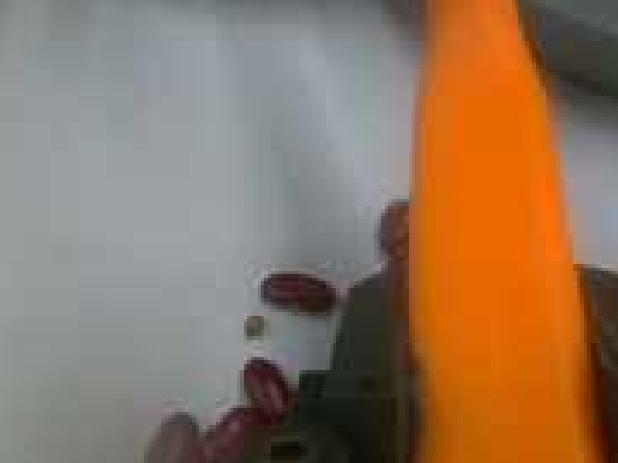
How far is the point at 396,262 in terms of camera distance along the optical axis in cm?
17.6

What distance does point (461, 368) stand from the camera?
8.1cm

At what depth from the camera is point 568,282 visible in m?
0.086

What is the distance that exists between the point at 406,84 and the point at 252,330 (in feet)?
0.320

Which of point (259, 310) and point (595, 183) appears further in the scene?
point (595, 183)

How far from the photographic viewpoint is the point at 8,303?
17.3cm

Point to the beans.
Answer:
[214, 437]

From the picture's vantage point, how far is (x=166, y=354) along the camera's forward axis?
0.163 meters

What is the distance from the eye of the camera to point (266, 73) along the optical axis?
0.744 ft

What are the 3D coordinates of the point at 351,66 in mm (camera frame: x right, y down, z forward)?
(14, -49, 229)

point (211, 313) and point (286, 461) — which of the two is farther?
point (211, 313)

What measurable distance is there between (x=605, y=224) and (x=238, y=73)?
113 millimetres

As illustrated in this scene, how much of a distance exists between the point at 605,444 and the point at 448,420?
0.017 m

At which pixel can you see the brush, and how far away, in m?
(485, 135), 0.093 m

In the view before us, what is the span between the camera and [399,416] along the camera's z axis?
0.242ft

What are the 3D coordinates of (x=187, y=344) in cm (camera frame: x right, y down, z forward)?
(-2.6, 2.5, 16.5)

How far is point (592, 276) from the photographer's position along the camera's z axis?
0.314 feet

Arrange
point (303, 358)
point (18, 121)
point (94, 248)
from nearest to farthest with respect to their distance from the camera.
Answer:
1. point (303, 358)
2. point (94, 248)
3. point (18, 121)

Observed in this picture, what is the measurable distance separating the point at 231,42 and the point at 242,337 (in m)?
0.107
